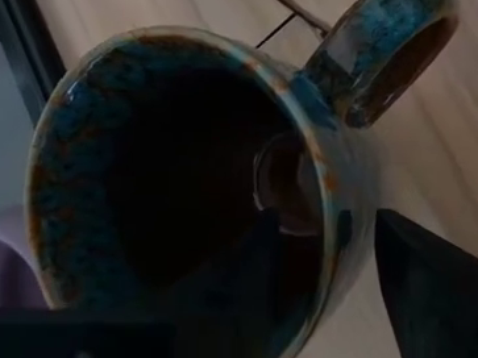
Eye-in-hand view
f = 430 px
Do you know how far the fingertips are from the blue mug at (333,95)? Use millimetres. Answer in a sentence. The straight-line distance between the gripper tips and the blue mug at (333,95) is 35 mm.
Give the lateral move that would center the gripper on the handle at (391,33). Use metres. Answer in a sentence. Seen from the wrist camera, the handle at (391,33) is offset from the fingertips by 0.011 m to the right.
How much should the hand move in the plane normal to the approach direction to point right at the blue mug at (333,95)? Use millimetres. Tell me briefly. You'd move 1 mm to the left and 34 mm up.
